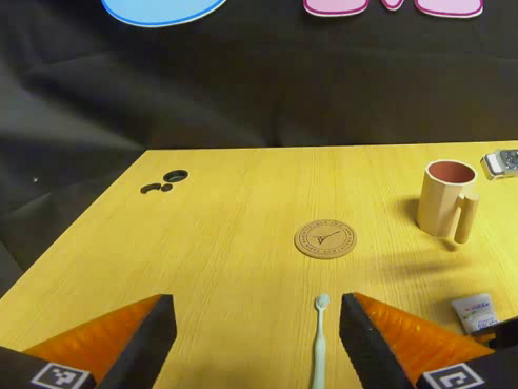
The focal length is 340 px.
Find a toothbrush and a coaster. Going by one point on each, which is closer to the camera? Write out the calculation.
Toothbrush: at (324, 299), depth ≈ 35.6 cm
Coaster: at (324, 239), depth ≈ 46.2 cm
Depths: 35.6 < 46.2
Closer: toothbrush
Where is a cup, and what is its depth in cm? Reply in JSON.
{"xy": [451, 199], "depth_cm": 39.9}
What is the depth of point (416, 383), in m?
0.071
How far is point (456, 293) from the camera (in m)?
0.323
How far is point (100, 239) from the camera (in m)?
0.488
